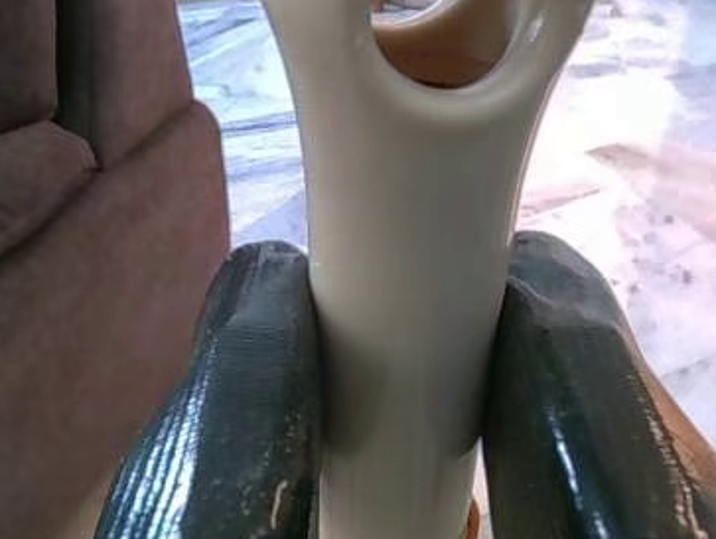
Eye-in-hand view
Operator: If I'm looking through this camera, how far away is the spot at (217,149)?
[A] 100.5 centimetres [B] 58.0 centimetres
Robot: [A] 100.5 centimetres
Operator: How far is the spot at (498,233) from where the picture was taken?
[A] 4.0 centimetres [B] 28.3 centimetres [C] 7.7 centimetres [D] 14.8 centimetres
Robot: [C] 7.7 centimetres
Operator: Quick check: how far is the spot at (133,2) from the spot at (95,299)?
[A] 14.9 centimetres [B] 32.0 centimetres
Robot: [B] 32.0 centimetres
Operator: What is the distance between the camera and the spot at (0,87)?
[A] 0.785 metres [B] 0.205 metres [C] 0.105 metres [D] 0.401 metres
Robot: [A] 0.785 metres
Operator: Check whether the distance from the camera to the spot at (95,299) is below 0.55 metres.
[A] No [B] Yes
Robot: [A] No
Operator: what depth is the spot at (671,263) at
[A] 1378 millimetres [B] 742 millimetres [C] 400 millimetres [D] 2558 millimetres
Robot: [A] 1378 millimetres
